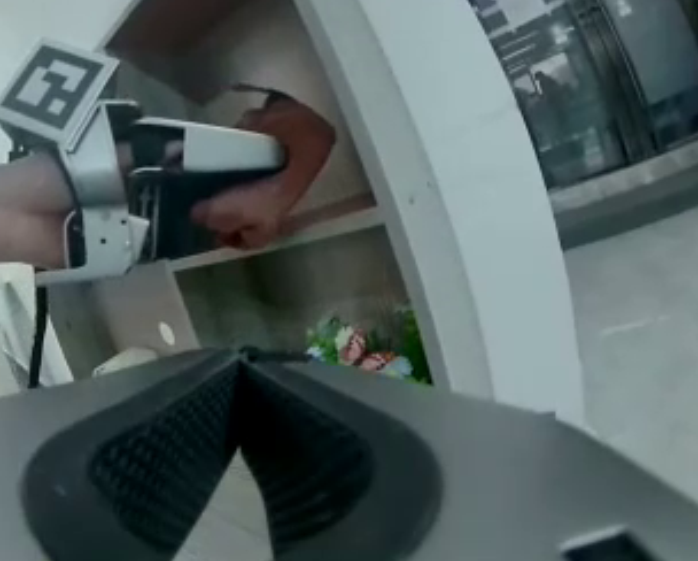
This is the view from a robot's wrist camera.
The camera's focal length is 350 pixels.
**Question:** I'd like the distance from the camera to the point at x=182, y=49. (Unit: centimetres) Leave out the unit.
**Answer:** 35.7

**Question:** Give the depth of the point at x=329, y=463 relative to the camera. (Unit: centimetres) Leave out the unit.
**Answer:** 8.2

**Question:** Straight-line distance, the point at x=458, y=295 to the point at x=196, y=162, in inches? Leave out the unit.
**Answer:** 9.4

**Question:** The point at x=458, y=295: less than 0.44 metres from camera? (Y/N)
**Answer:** Y

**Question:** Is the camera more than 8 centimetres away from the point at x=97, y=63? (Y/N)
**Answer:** Y

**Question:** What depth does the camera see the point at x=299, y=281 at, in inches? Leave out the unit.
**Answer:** 17.9

